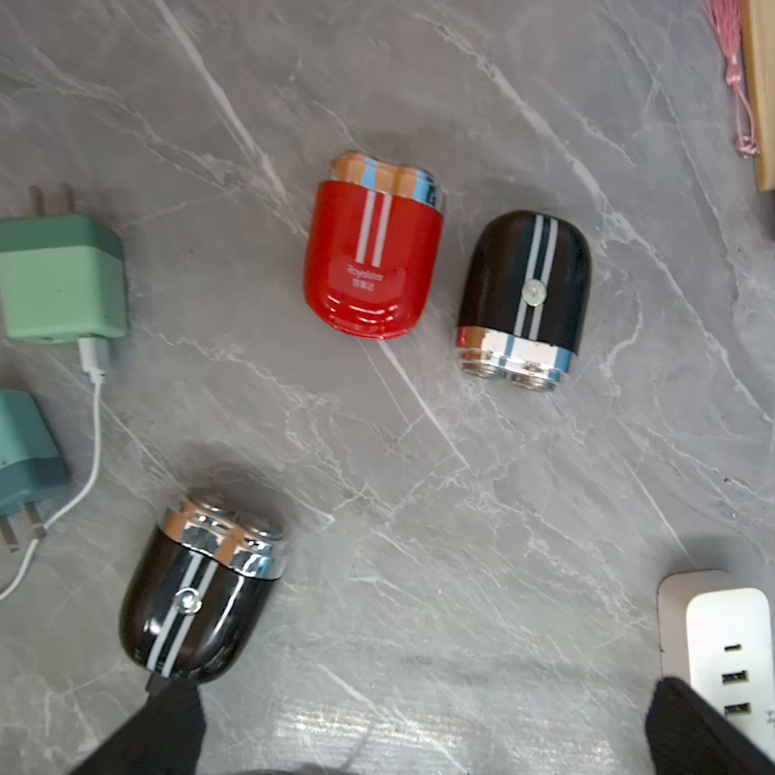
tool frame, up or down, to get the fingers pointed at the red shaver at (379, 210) up
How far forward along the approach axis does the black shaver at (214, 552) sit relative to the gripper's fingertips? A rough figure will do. 9 cm
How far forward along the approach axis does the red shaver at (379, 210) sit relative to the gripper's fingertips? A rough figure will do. 16 cm
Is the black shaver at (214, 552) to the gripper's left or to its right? left
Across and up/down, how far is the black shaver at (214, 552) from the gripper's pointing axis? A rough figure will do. 9 cm to the left, then 4 cm down
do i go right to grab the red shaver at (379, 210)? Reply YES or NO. NO
